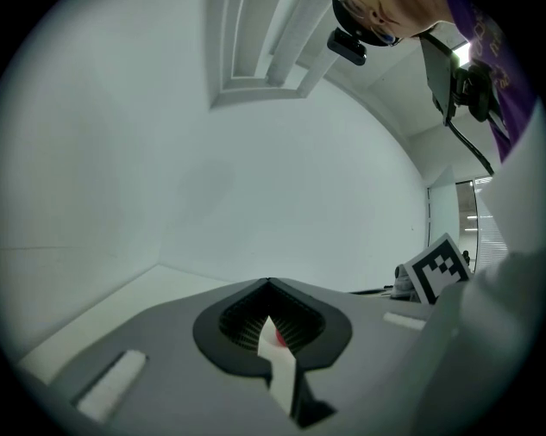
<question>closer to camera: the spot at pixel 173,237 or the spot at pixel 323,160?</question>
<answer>The spot at pixel 173,237.</answer>
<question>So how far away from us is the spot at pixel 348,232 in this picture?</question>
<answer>0.741 m.</answer>
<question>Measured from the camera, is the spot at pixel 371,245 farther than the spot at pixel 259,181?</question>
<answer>Yes.</answer>
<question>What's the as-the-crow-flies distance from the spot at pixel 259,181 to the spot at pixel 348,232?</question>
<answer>0.607 m.</answer>
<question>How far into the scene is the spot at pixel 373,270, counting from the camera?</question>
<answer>0.818 m.</answer>
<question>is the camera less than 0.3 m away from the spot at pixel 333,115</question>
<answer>No.</answer>
